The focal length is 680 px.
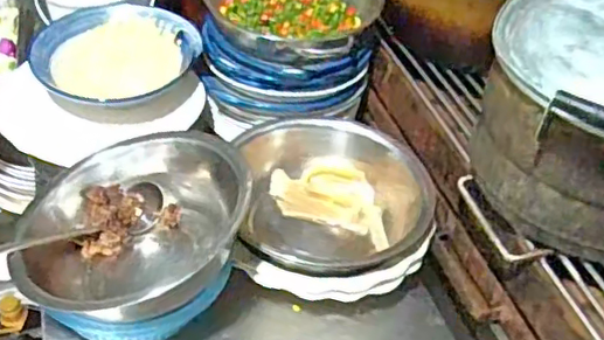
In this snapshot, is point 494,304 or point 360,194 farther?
point 360,194

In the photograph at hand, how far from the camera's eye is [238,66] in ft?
3.208

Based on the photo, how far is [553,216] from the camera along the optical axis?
74.1 centimetres

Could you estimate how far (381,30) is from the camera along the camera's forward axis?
40.82 inches

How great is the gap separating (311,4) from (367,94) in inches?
6.53

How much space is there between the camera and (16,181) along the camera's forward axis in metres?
1.253

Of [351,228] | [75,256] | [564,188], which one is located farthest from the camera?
[351,228]

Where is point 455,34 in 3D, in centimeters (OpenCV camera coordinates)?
(19.5, -17.8, 97.1)

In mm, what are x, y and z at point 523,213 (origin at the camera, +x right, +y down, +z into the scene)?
(227, 48, 767)

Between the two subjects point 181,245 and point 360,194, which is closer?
point 181,245

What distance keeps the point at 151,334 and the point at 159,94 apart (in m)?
0.385

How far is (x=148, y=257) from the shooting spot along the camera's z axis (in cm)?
80.2

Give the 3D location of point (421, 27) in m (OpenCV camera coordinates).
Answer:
(0.156, -0.194, 0.996)

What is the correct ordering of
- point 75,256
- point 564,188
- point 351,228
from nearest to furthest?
point 564,188
point 75,256
point 351,228

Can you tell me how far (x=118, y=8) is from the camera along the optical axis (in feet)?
3.392

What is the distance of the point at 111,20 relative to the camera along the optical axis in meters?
1.025

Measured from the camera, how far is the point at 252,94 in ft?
3.173

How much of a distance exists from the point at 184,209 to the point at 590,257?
45.1cm

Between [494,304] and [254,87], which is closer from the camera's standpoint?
[494,304]

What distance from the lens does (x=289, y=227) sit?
957 mm

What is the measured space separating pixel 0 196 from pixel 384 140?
31.44 inches

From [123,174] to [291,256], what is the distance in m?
0.240

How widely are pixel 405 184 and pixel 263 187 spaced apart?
197 millimetres
